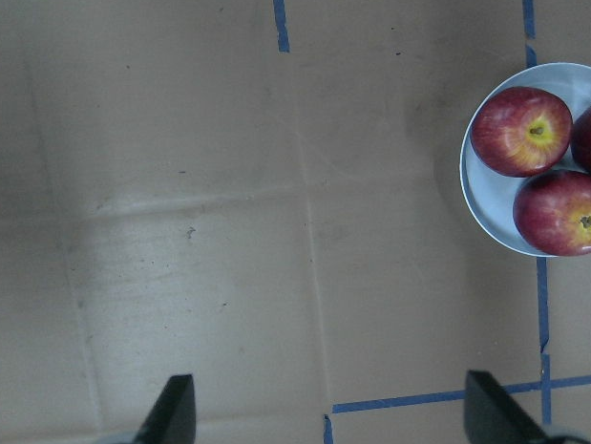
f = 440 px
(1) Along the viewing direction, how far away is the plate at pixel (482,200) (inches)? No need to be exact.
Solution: I'd say 17 in.
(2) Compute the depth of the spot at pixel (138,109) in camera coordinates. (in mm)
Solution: Maybe 433 mm.
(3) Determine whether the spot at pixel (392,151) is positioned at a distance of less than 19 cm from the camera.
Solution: No.
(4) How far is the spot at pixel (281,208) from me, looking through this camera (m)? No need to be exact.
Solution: Approximately 0.45 m.
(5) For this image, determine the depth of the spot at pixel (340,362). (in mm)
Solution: Looks like 466 mm.
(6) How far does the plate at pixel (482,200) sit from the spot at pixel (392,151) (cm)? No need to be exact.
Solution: Roughly 10 cm in a straight line.
